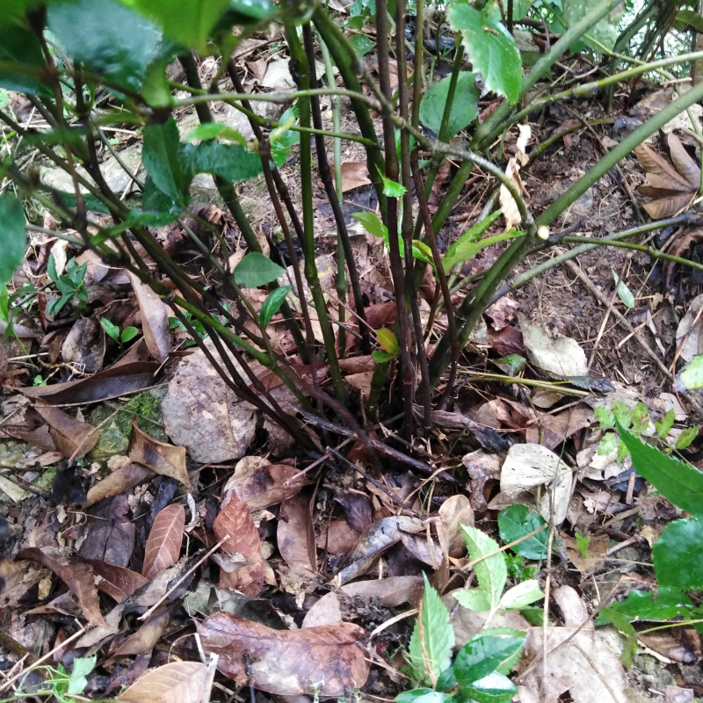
**How far is the fallen leaf seen at (287,655) from the green leaf seen at (431,635)?**
116 mm

**Range to the fallen leaf seen at (287,655)?**
541 mm

**Depth reading at the green leaf seen at (431,635)?**
516 mm

**Say whether pixel (412,498) sits closer to the lens than pixel (25,321) does. Write 1 for yes and 0 for no.**
1

**Tell me if the dry stick seen at (619,318) is nearer to the camera than 2000 mm. Write 1 for yes and 0 for no.**
1

**Let me know the depth of pixel (201,576).**
618 mm

**i need the depth for pixel (226,160)**
408 mm

